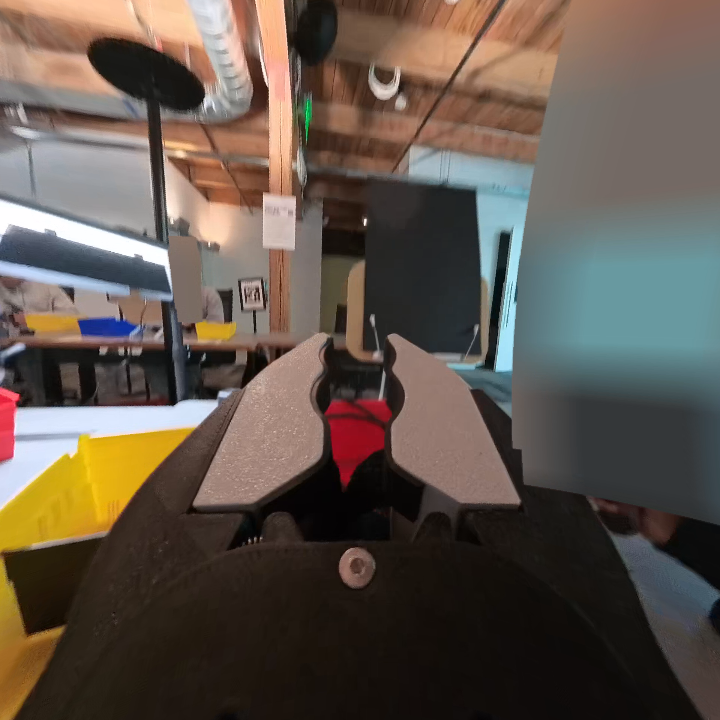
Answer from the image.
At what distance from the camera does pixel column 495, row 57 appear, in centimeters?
Measured from the camera, pixel column 495, row 57 is 280.3 cm away.

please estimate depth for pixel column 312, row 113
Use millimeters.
Relative to the camera, pixel column 312, row 113 sits at a depth of 3752 mm.

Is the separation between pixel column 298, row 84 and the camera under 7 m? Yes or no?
Yes.

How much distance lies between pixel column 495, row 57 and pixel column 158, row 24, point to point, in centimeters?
The Euclidean distance from pixel column 495, row 57 to pixel column 158, row 24 measures 288.4 cm.

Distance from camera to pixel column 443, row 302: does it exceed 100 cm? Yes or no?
No.

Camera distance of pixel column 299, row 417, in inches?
Measured from the camera, pixel column 299, row 417 is 3.3 in away.

